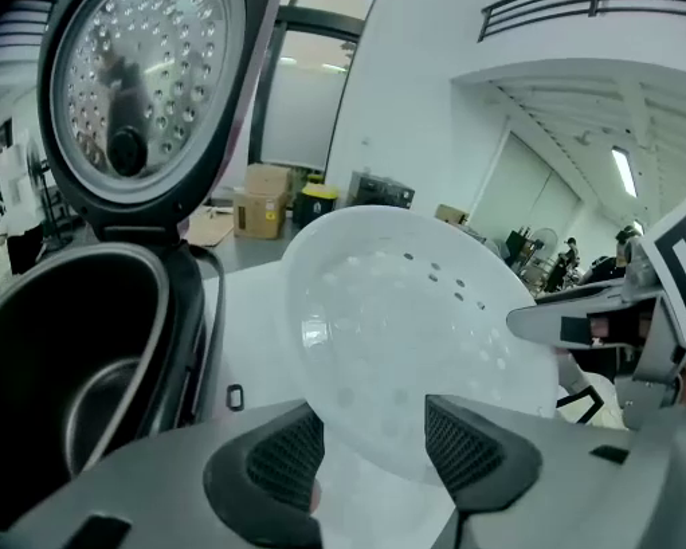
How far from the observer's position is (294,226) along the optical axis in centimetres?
264.6

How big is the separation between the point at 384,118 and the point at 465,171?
1.386 metres

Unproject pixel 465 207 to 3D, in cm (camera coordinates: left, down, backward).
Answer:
(-191.8, -113.5, -285.3)

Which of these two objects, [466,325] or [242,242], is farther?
[242,242]

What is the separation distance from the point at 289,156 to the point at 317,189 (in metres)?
0.765

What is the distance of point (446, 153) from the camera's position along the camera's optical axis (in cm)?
237.9

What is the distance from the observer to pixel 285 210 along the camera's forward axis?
254.7 cm

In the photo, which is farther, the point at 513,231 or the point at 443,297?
the point at 513,231

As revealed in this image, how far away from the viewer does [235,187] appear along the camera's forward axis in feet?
8.634

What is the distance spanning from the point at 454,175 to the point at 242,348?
3.264 m

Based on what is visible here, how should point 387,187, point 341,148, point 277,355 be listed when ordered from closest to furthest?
point 277,355
point 387,187
point 341,148

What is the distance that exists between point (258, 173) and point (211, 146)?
97.44 inches

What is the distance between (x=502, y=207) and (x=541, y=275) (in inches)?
76.86

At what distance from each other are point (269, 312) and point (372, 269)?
28.6 cm

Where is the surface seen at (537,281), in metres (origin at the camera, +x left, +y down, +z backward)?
(-4.125, 0.027, -3.170)

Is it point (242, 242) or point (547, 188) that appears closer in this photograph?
point (242, 242)

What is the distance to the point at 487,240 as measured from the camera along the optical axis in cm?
267.0

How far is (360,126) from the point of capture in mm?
2192

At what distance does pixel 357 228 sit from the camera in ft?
0.468

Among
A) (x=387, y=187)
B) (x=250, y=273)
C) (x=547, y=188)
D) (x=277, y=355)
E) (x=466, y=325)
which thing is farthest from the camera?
(x=547, y=188)

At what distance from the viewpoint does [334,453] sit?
19.2cm

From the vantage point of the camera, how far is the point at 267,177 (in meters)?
2.200

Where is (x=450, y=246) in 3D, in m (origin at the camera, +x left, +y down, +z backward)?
(-0.085, -0.024, -0.148)
